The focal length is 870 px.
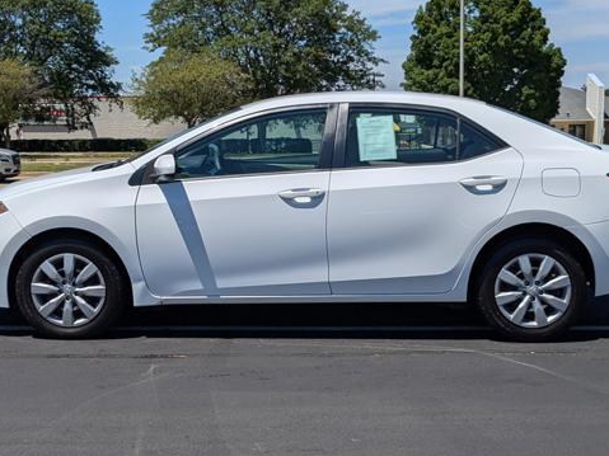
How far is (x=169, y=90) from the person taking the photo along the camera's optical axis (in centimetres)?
4894

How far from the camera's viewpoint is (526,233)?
19.8 feet

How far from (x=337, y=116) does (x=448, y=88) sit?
4441 centimetres

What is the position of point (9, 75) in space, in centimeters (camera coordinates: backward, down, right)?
(-4719, -829, -1603)

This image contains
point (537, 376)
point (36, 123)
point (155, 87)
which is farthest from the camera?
point (36, 123)

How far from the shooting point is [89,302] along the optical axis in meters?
6.19

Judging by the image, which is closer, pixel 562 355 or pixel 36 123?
pixel 562 355

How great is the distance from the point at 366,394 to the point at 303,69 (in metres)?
55.3

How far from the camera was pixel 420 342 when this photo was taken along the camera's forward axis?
6204 mm

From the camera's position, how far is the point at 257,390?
513 cm

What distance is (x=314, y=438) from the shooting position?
4.37m

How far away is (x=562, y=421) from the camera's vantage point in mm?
4606

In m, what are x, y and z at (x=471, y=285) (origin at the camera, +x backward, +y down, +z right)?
(-6.15, 0.41, 1.18)

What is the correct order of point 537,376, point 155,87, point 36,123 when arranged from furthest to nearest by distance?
1. point 36,123
2. point 155,87
3. point 537,376

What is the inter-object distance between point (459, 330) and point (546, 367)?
3.38 ft

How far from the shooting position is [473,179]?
596 cm

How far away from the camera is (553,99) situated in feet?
173

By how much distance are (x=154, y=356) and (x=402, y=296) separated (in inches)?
69.3

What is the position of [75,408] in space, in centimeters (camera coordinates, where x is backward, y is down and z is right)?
(-484, 101, -127)

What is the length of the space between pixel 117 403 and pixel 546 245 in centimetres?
305

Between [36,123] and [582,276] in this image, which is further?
[36,123]

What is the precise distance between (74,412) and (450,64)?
4710 centimetres

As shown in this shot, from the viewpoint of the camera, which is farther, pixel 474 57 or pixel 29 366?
pixel 474 57
